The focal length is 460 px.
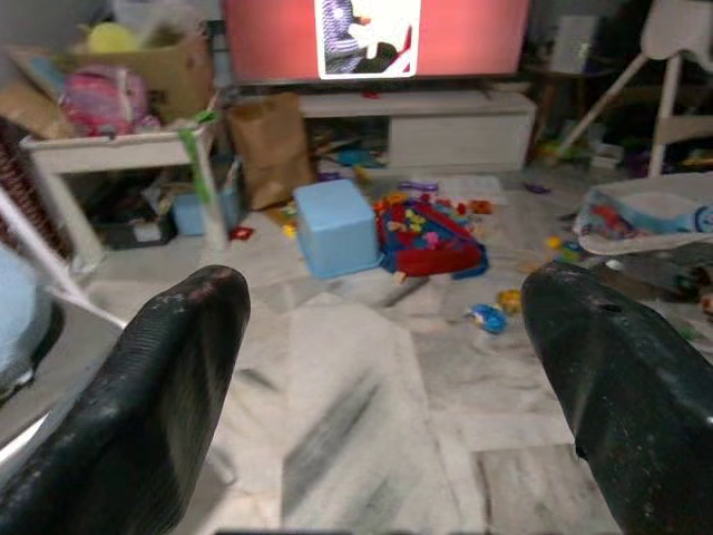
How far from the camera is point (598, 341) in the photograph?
7.4cm

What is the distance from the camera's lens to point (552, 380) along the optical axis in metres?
0.091

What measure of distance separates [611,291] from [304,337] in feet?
3.719

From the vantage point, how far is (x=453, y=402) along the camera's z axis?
102.0 centimetres

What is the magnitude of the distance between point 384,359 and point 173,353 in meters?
1.081

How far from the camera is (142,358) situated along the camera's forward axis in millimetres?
63

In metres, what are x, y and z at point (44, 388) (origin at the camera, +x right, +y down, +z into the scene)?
(-0.399, 0.153, 0.580)

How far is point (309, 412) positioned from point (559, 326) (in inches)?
38.73

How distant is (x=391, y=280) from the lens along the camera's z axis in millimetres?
1355

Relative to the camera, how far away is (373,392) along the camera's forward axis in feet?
3.427

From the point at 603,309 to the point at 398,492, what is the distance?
2.950 ft

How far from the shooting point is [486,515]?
83.6 cm

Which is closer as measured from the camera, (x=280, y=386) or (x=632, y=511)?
(x=632, y=511)

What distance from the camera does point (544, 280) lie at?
0.095m

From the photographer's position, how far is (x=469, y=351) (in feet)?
3.718

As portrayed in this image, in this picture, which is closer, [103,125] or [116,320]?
[116,320]

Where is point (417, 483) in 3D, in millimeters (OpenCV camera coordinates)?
(113, 416, 883)

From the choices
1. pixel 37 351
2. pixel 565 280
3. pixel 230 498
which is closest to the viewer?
pixel 565 280

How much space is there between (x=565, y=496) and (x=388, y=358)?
1.519 ft

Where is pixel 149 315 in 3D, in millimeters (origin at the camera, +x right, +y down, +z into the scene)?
(-32, 7, 70)

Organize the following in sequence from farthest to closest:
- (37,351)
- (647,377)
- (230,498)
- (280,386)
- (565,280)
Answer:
(280,386), (230,498), (37,351), (565,280), (647,377)

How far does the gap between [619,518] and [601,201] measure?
1.445 metres

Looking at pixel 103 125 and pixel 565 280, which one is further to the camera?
pixel 103 125
